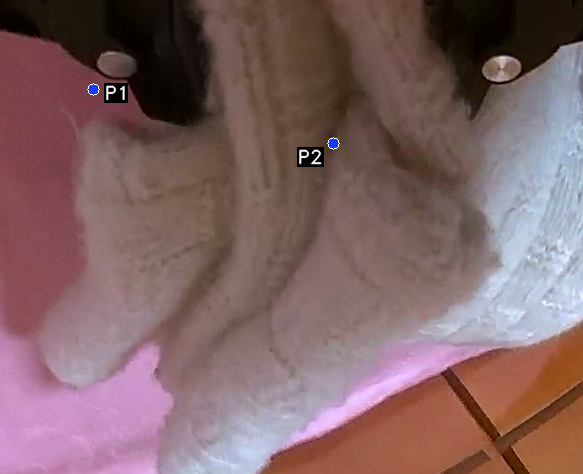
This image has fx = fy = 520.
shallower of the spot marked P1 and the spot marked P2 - the spot marked P2
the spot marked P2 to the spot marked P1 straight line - 12.0 centimetres
